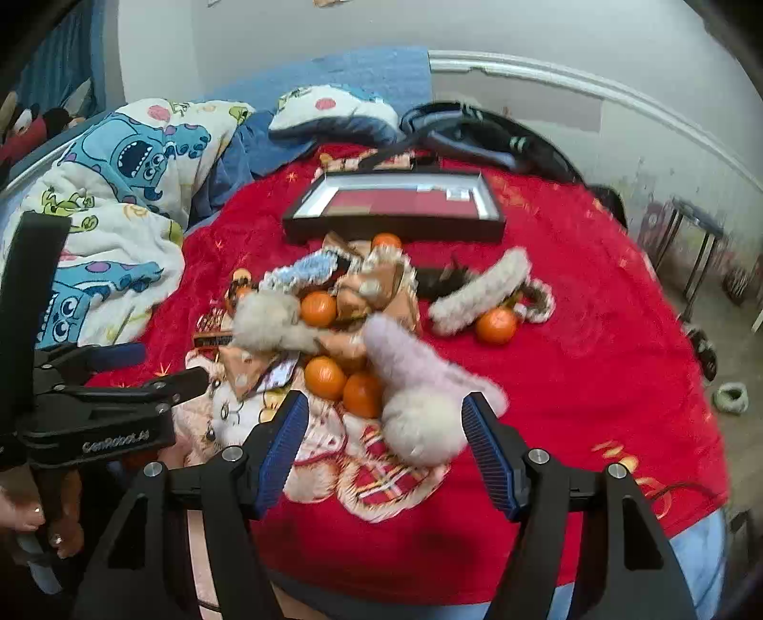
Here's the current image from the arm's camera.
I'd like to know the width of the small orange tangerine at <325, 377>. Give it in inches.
~1.2 in
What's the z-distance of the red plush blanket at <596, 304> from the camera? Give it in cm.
~22.8 cm
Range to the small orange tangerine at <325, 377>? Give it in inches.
~7.6 in
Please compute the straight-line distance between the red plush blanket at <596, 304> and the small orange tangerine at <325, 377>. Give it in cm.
~26.0 cm
